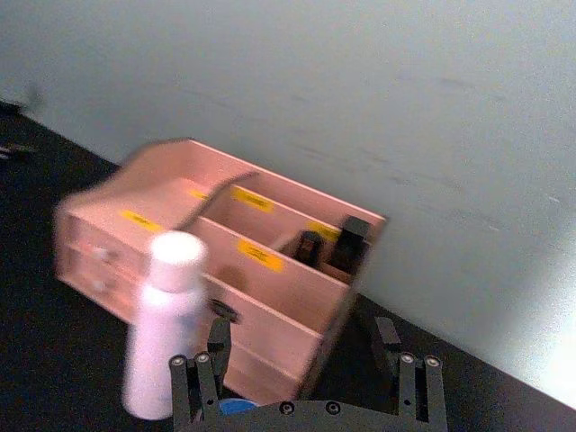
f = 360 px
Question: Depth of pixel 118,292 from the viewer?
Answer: 353 mm

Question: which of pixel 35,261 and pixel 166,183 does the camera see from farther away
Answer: Pixel 166,183

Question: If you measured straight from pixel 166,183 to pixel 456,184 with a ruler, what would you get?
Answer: 354 mm

